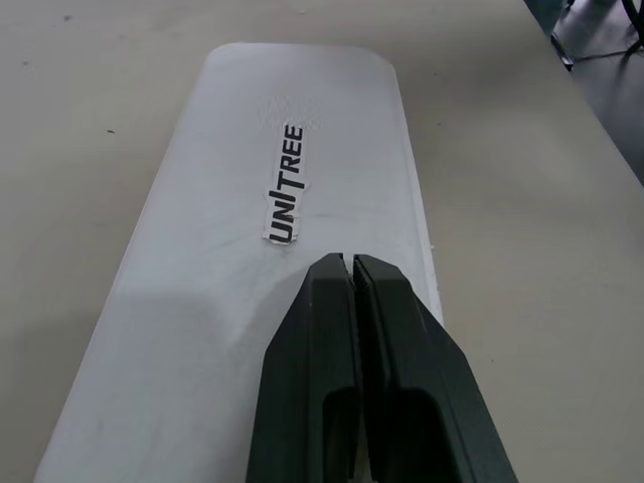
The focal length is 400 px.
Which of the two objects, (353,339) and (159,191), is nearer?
(353,339)

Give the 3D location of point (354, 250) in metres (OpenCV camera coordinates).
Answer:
(0.009, 0.002, 0.106)

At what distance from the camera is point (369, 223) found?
0.366ft

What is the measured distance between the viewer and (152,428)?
80mm

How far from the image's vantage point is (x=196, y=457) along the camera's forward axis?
77 mm

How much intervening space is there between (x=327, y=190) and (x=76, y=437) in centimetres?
8.5

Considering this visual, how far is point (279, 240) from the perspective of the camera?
10.8 cm

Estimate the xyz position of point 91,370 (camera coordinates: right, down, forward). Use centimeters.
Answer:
(-5.2, 2.9, 8.8)

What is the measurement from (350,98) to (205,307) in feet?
0.302

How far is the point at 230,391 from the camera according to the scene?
84 mm

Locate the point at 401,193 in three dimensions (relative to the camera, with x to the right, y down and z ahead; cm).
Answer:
(2.4, -1.5, 11.9)

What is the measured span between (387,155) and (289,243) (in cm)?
4.6

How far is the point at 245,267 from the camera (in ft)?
0.339

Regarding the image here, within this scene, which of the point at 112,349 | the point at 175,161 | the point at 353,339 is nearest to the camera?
the point at 353,339

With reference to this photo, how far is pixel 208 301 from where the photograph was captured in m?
0.098

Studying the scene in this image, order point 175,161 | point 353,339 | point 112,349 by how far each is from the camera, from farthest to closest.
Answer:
1. point 175,161
2. point 112,349
3. point 353,339

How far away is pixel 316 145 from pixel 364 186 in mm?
23

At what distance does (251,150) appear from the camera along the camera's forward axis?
0.413ft

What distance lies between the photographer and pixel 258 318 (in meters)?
0.094

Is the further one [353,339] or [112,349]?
[112,349]

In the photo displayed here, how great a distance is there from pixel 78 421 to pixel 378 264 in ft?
0.233

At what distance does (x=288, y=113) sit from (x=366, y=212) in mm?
49

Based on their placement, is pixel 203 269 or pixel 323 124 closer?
pixel 203 269
